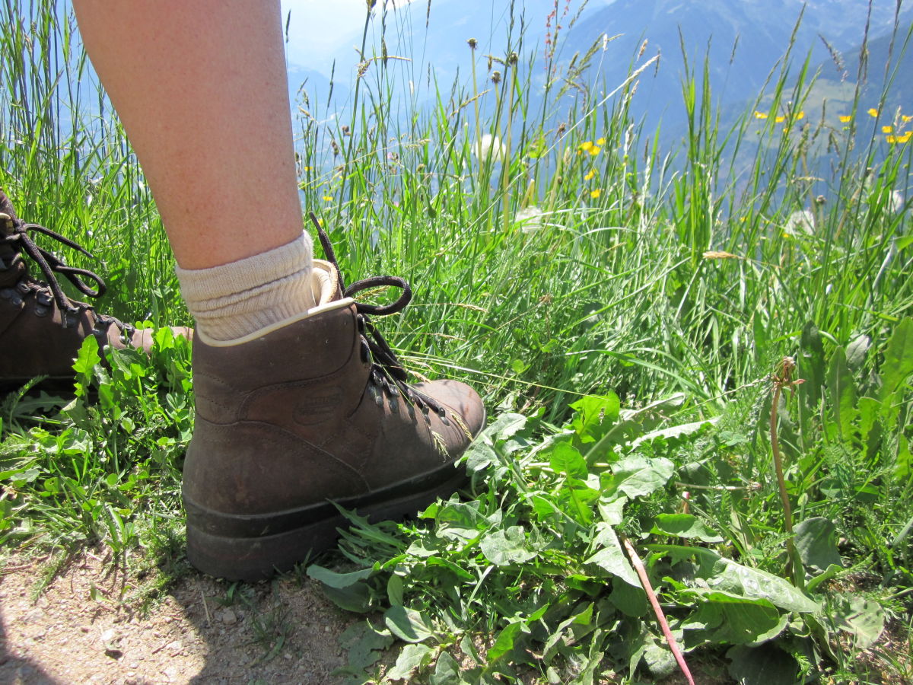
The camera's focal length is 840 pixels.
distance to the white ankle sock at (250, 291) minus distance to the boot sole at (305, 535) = -8.0cm
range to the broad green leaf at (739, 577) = 54.4cm
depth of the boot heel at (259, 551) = 58.7cm
